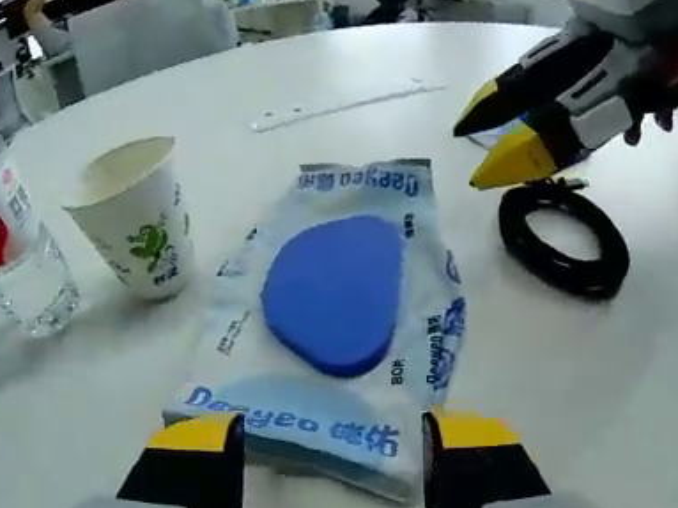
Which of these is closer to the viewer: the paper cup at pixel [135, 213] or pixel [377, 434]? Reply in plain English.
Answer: Weighing the paper cup at pixel [135, 213] against pixel [377, 434] for camera distance, the nearer is pixel [377, 434].
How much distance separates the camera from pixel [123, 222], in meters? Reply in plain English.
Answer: Pixel [123, 222] is at a depth of 0.164 m.
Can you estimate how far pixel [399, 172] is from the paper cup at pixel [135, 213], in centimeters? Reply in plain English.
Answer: The segment joining the paper cup at pixel [135, 213] and pixel [399, 172] has a length of 17.6 cm.
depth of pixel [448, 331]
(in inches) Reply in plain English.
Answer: From the lens, pixel [448, 331] is about 7.0 in away.
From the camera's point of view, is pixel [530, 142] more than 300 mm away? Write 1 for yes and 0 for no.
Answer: 0
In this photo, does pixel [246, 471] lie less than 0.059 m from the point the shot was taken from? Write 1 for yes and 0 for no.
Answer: 0
